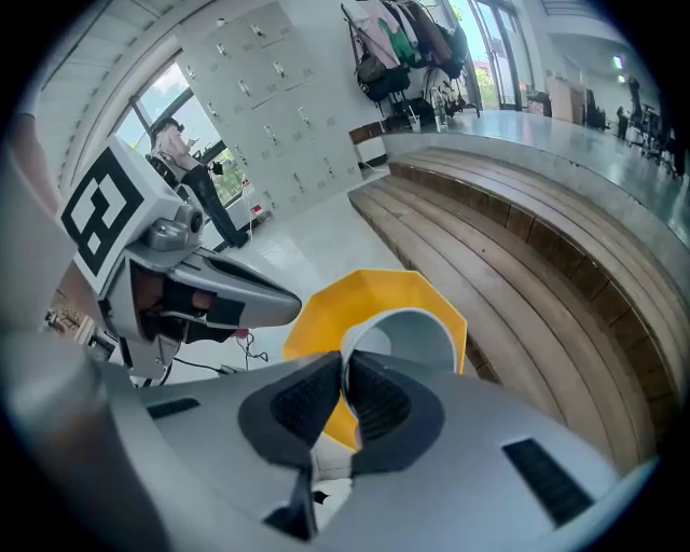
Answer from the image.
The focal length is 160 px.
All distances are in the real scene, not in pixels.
Can you measure the spot at pixel (430,264) to the spot at pixel (443,206)? Roughly 32.1 centimeters
From the viewpoint of this shot, is the spot at pixel (276,308) under 8.8 centimeters away? Return a boolean. False
Does the camera see the spot at pixel (443,206) from a shorter distance than the spot at pixel (430,264)? Return a boolean. False
Please report the distance between the lens and the spot at pixel (216,168). Roughly 114.0 centimeters
In this picture, how far from the camera is the spot at pixel (436,146)? Roughly 85.6 centimeters
